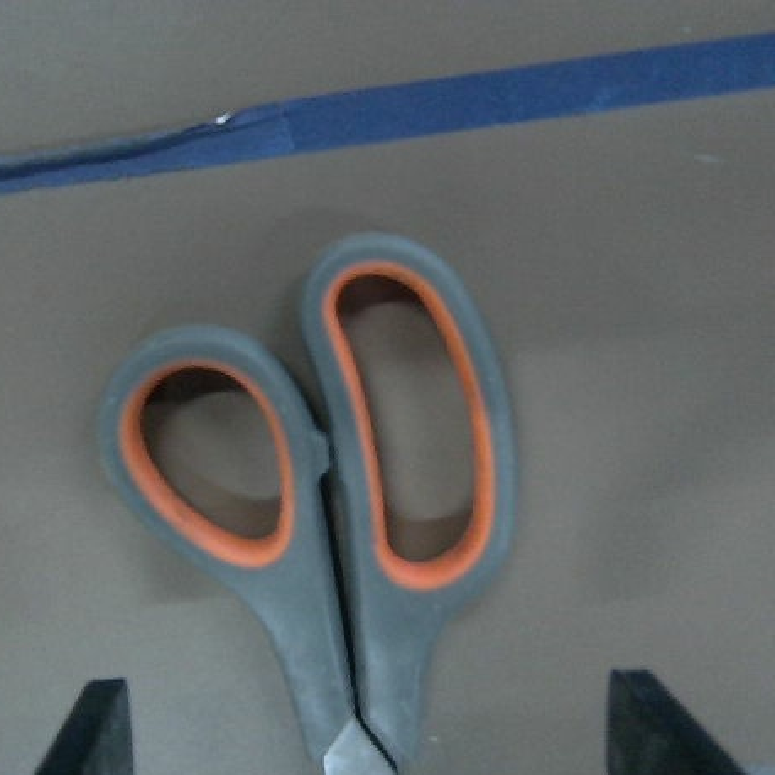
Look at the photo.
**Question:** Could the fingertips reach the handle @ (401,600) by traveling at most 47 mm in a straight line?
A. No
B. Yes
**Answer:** B. Yes

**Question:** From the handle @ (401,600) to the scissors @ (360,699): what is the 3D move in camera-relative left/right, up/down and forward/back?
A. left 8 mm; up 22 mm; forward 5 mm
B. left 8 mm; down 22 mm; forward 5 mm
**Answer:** B. left 8 mm; down 22 mm; forward 5 mm

